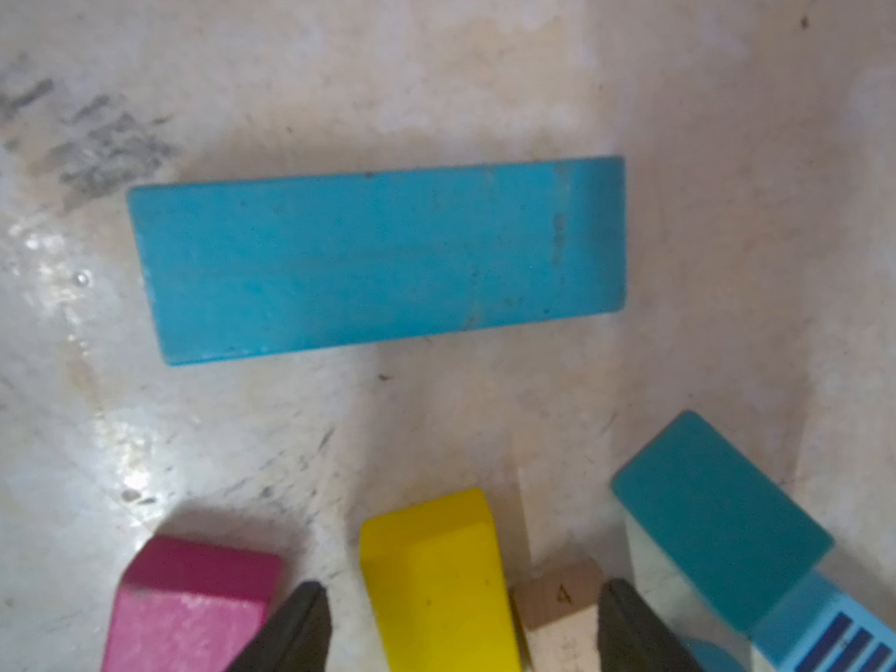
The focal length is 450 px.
Operator: Suppose the teal block at 283,265 stays put and the yellow block at 429,547 is blown toward it. Would the yellow block at 429,547 drift to the right in the photo?
Robot: no
Operator: If the yellow block at 429,547 and the teal block at 283,265 were accidentally swapped, on which side of the teal block at 283,265 would the yellow block at 429,547 then be, left or right?
Robot: left
